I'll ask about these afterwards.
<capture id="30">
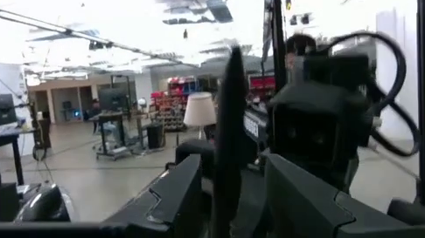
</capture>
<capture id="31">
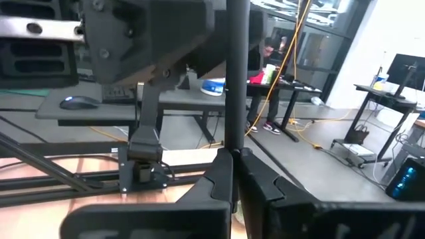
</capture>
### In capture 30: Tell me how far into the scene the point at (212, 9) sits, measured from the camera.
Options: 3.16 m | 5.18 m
5.18 m

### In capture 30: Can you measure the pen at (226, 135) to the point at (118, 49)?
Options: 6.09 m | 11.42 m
6.09 m

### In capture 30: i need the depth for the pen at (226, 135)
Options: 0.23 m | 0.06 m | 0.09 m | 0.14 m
0.09 m

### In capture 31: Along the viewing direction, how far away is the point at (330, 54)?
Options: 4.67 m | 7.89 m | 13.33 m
4.67 m

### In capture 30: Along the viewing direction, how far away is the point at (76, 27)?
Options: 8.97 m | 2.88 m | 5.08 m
5.08 m

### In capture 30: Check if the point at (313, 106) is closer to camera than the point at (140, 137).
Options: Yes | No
Yes

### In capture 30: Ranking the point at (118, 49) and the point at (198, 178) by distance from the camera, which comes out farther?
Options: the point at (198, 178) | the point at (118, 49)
the point at (118, 49)

